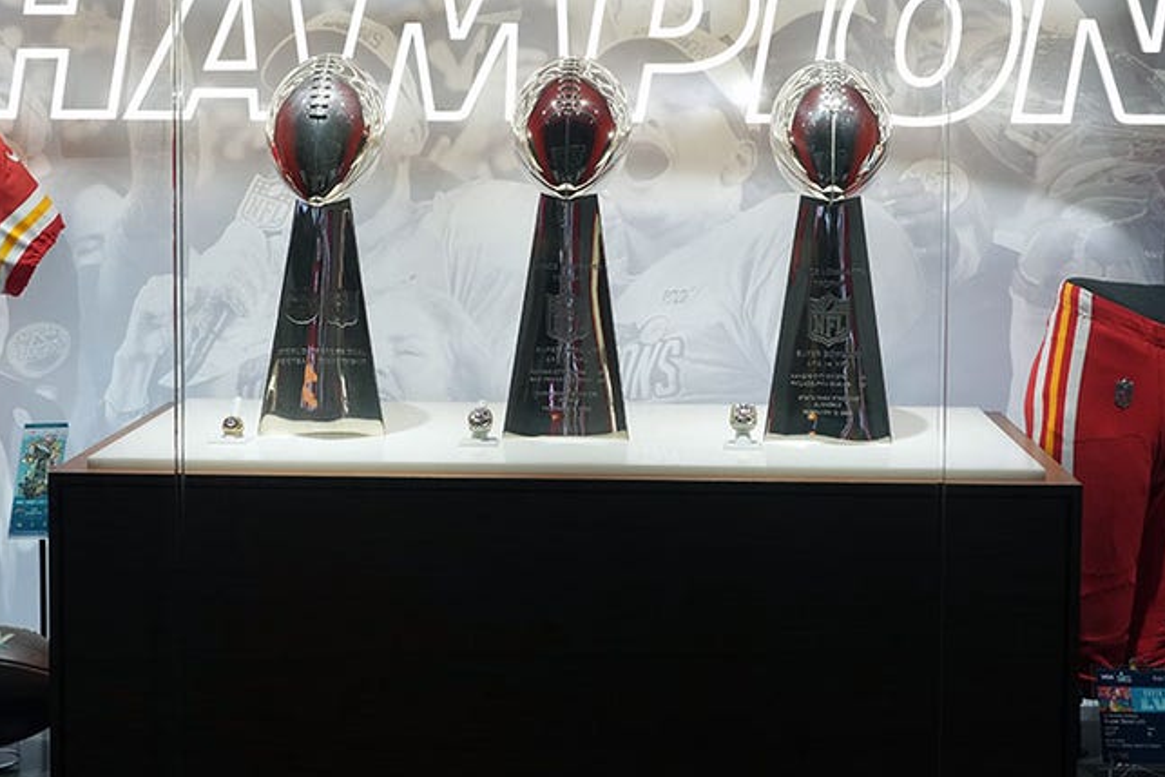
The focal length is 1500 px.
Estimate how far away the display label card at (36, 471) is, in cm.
198.8
